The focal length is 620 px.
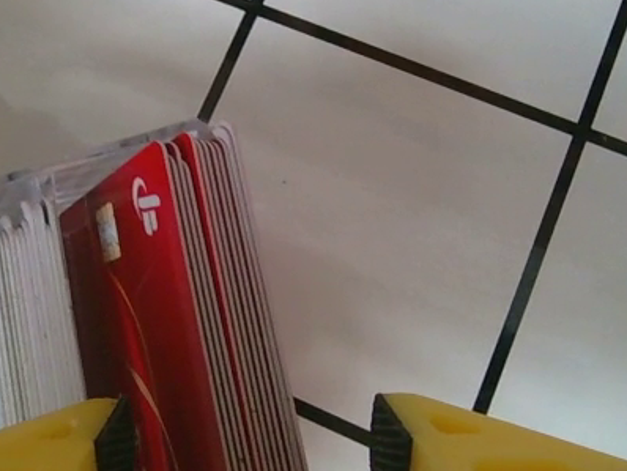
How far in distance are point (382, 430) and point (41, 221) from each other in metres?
0.068

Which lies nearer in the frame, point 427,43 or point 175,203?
point 175,203

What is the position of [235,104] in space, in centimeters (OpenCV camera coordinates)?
(-2.3, -3.8, 17.8)

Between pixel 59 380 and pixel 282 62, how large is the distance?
0.112 meters

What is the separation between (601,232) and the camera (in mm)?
179

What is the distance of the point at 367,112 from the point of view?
0.588 ft

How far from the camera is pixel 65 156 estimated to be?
0.173 metres

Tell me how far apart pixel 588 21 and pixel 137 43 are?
13.1 centimetres

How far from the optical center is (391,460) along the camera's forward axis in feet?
0.296

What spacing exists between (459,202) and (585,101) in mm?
46

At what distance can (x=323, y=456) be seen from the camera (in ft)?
0.552

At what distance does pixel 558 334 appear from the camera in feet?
0.574

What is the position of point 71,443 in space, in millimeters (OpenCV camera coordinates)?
(-29, 25, 74)

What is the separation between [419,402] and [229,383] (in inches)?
1.10

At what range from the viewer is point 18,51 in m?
0.176

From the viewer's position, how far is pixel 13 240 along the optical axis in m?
0.107

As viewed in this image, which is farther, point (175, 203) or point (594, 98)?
point (594, 98)

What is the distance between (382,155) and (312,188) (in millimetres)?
22

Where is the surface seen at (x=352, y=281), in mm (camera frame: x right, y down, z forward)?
(10, 12, 174)

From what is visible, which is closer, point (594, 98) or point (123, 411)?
point (123, 411)

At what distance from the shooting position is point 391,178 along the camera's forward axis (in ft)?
0.582
